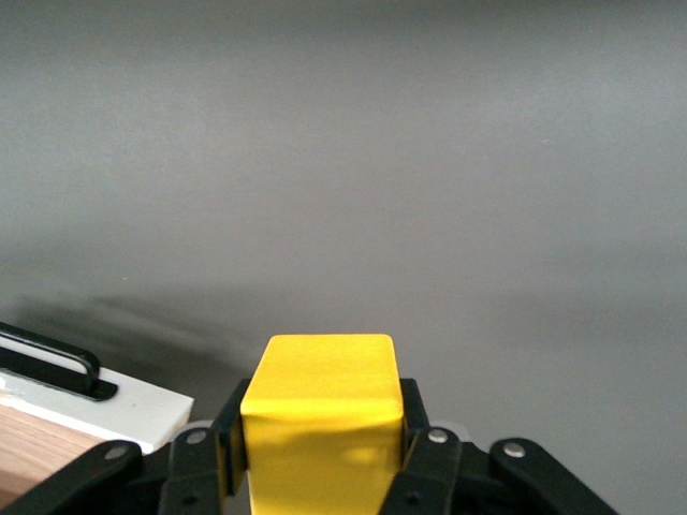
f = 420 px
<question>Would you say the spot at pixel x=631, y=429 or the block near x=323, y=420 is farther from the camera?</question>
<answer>the spot at pixel x=631, y=429</answer>
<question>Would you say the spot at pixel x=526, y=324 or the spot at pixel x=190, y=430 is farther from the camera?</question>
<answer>the spot at pixel x=526, y=324</answer>
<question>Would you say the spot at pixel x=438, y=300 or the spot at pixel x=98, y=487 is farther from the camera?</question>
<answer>the spot at pixel x=438, y=300</answer>
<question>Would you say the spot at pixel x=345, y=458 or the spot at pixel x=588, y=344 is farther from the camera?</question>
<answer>the spot at pixel x=588, y=344</answer>
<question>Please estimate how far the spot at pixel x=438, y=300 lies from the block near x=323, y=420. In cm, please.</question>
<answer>~39.4 cm</answer>
